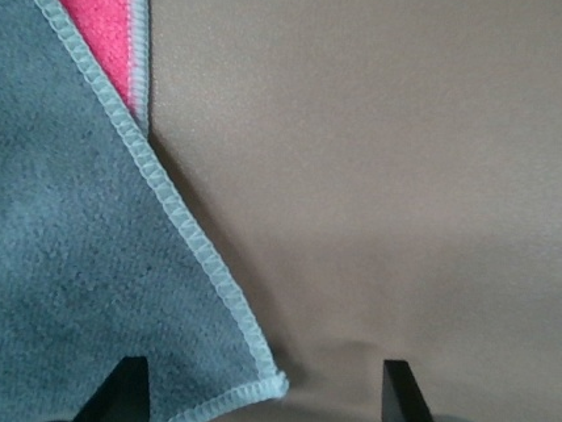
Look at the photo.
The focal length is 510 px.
How close are the fingertips to the towel at (12, 246), distance-wise (inches)? Round it.
=> 4 in
